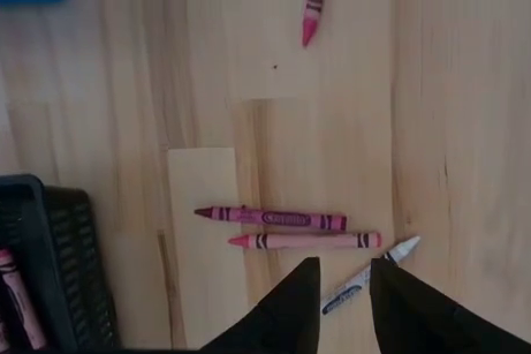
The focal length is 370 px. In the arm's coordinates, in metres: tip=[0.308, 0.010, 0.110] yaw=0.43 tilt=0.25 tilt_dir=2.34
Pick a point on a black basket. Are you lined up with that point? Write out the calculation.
Black basket: at (16, 277)
Where the gripper would land: (351, 220)
Gap right in the picture ≈ -0.215 m
Gap up in the picture ≈ -0.038 m
Picture right, in the arm's axes = (cos(yaw), sin(yaw)) = (cos(0.43), sin(0.43)) = (0.909, 0.417)
Picture up, in the arm's axes = (-sin(yaw), cos(yaw)) = (-0.417, 0.909)
Move = gap right · picture right + gap up · picture up = -0.215 · (0.909, 0.417) + (-0.038) · (-0.417, 0.909) = (-0.180, -0.124) m
Target = tip + move = (0.308, 0.010) + (-0.180, -0.124) = (0.128, -0.114) m
Distance to move = √((-0.180)² + (-0.124)²) = 0.219 m
Lined up (within 0.02 m)? 0.219 ≥ 0.02, so no
